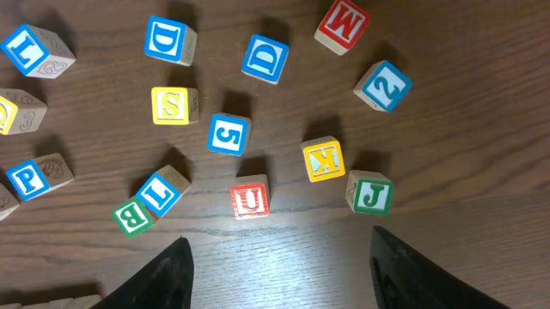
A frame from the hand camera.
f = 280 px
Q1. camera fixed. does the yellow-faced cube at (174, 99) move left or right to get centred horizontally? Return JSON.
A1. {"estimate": "right"}

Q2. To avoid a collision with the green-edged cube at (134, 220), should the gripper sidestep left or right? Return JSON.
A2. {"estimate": "right"}

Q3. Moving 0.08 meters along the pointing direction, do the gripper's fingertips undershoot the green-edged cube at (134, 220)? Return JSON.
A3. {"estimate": true}

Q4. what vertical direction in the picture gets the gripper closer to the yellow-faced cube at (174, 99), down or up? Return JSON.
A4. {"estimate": "up"}

